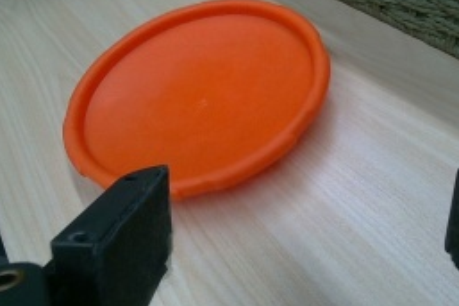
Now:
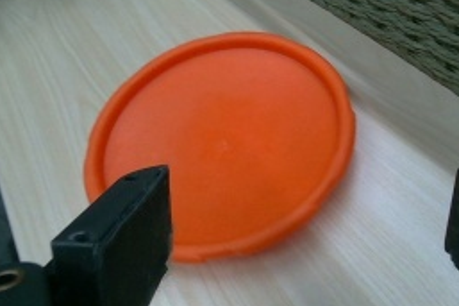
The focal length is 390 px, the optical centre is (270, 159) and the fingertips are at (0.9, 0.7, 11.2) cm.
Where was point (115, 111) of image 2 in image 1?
[95, 80]
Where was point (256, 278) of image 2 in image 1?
[237, 217]
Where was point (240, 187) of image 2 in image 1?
[219, 135]
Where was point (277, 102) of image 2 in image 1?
[254, 59]
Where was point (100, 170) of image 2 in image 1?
[81, 134]
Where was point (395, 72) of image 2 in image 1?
[369, 29]
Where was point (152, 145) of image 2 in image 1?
[133, 108]
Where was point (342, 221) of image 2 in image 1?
[321, 160]
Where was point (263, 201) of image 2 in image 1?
[241, 144]
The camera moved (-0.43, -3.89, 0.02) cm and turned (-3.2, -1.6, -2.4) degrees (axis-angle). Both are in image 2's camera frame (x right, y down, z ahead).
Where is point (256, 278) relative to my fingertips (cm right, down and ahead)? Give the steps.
Same point in image 1: (237, 217)
Lens distortion: small
With the camera's turn undone = (237, 217) rotated by (3.2, 1.6, 2.4) degrees = (246, 194)
Disparity in y = 194 - 278 = -84 px
Pixels from centre = 194 - 159 = 35 px
Depth = (focal length * move down - pixels from centre * move ahead) / disparity = (390 * (-3.89) - 35 * 0.02) / (-84) = (-1517.1 - 0.7) / (-84) = -1517.8 / (-84) = 18.1 cm
Right of the camera = (x - centre x) * depth / focal length = (256 - 270) * 18.1 / 390 = -0.6 cm
Down from the camera = (y - centre y) * depth / focal length = (278 - 159) * 18.1 / 390 = 5.5 cm
From the fingertips = (right, down, depth) - fingertips = (-0.6, 5.5, 18.1) - (0.9, 0.7, 11.2) = (-1.5, 4.8, 6.9) cm
Would closing now pinch that exact spot? no
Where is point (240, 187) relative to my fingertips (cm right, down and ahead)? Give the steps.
Same point in image 1: (219, 135)
Lens distortion: small
With the camera's turn undone = (219, 135) rotated by (3.2, 1.6, 2.4) degrees = (231, 111)
Disparity in y = 111 - 187 = -76 px
Pixels from centre = 111 - 159 = -48 px
Depth = (focal length * move down - pixels from centre * move ahead) / disparity = (390 * (-3.89) - (-48) * 0.02) / (-76) = (-1517.1 - (-0.96)) / (-76) = -1516.14 / (-76) = 19.9 cm
Right of the camera = (x - centre x) * depth / focal length = (240 - 270) * 19.9 / 390 = -1.5 cm
Down from the camera = (y - centre y) * depth / focal length = (187 - 159) * 19.9 / 390 = 1.4 cm
From the fingertips = (right, down, depth) - fingertips = (-1.5, 1.4, 19.9) - (0.9, 0.7, 11.2) = (-2.4, 0.7, 8.7) cm
Would closing now pinch that exact spot? no
